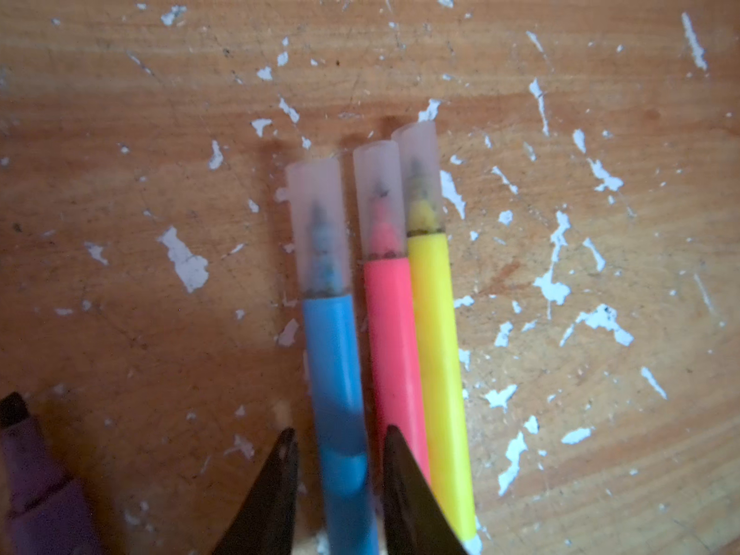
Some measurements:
Explaining to a person looking back at the camera: is the blue pen at x=334, y=356 on their right or left relative to the purple pen at x=31, y=481?
a: left
b: right
a
Working rightmost-first in the camera view, which should be grasped before the other, the blue pen at x=334, y=356 or the purple pen at x=31, y=481?
a: the purple pen
b: the blue pen
b
